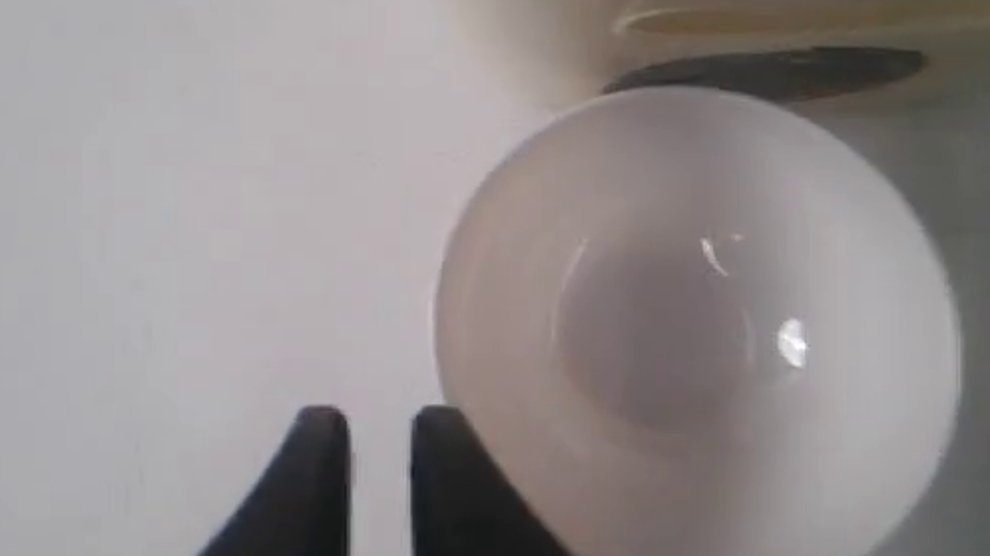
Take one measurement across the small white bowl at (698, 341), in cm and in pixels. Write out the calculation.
True size: about 13.4 cm
Opposite edges: (544, 129), (869, 550)
Size in pixels = sqrt((869 - 544)^2 + (550 - 129)^2) = 532 px
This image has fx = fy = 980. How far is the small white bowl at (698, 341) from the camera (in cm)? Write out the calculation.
Depth = focal length * true size / size in pixels = 980 * 13.4 / 532 = 24.7 cm
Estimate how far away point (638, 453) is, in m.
0.268
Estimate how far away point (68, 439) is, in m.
0.291
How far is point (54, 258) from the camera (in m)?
0.302
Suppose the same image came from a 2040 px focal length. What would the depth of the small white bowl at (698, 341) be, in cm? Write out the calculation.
Depth = focal length * true size / size in pixels = 2040 * 13.4 / 532 = 51.4 cm
